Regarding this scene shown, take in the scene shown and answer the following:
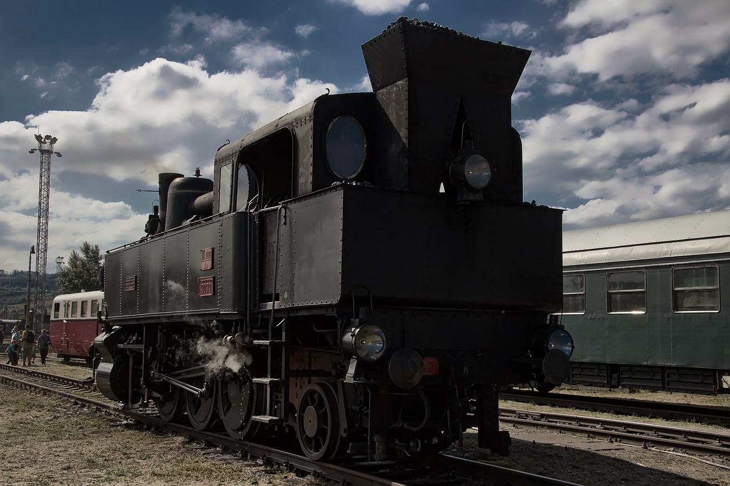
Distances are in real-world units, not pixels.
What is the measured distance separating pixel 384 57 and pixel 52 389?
12845mm

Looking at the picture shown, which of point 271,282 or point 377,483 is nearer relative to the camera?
point 377,483

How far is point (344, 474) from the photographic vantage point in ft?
21.2

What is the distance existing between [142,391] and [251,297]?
4.68m

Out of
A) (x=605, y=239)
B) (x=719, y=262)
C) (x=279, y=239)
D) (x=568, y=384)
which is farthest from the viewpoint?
(x=568, y=384)

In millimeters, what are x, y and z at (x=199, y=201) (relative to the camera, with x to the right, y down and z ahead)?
(-2496, -627, 10469)

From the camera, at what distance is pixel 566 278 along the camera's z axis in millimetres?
15422

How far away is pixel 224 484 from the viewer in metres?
6.77

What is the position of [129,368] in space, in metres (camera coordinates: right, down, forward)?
(-3.85, 2.05, 11.37)

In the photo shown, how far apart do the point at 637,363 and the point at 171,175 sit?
9.52 meters

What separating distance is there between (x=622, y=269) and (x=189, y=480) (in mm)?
10189

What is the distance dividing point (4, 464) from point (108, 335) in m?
4.02

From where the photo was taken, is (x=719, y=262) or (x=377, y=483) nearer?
(x=377, y=483)

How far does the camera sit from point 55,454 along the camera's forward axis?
331 inches

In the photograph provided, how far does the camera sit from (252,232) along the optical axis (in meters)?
7.77

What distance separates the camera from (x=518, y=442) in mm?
8922

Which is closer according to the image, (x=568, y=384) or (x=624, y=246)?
(x=624, y=246)

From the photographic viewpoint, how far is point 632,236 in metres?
14.3

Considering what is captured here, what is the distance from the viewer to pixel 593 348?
14.6 meters

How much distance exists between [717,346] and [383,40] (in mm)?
8886

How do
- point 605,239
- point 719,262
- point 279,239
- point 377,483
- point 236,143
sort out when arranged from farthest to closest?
point 605,239 → point 719,262 → point 236,143 → point 279,239 → point 377,483

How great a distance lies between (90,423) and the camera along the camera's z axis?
36.5 ft

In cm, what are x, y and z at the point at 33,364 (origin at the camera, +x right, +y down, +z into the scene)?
(-1322, 485, 2775)
